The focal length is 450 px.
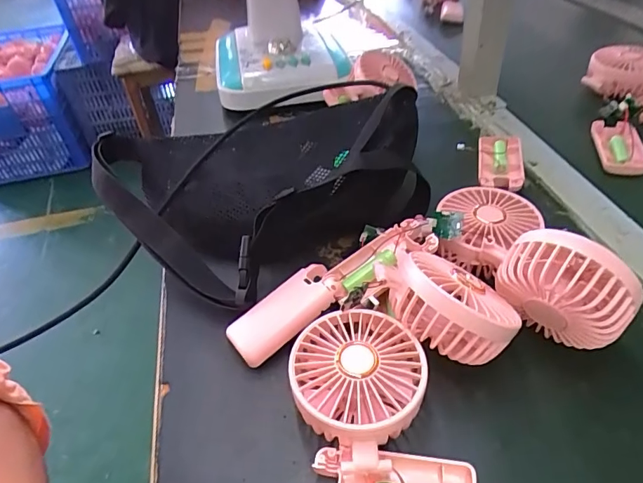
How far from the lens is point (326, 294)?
34.7 cm

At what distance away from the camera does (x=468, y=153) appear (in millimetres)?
488

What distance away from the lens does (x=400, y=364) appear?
287mm

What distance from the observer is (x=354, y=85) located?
47.9 centimetres

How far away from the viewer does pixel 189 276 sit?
38.3 centimetres

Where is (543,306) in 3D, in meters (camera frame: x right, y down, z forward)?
(0.149, 0.043, 0.301)

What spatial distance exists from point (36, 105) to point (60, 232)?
509mm

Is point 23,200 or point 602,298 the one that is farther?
point 23,200

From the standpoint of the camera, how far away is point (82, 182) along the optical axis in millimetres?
1770

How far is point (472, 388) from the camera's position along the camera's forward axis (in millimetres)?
313

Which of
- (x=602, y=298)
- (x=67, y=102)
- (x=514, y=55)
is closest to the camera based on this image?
(x=602, y=298)

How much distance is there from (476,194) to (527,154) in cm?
12.0

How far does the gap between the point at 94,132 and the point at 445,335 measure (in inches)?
78.58

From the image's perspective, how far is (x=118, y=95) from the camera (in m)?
1.69

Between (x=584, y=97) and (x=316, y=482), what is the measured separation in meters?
0.56

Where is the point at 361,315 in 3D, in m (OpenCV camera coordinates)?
(0.028, 0.053, 0.321)

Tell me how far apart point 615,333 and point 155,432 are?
315 millimetres

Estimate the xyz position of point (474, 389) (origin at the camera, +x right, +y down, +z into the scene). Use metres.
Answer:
(0.107, 0.103, 0.313)

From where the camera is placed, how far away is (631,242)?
391 mm

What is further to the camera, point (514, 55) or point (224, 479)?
point (514, 55)

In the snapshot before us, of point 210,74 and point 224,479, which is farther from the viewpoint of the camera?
point 210,74

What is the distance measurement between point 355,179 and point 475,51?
286mm

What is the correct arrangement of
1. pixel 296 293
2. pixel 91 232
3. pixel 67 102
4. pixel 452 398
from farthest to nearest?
pixel 67 102 > pixel 91 232 > pixel 296 293 > pixel 452 398
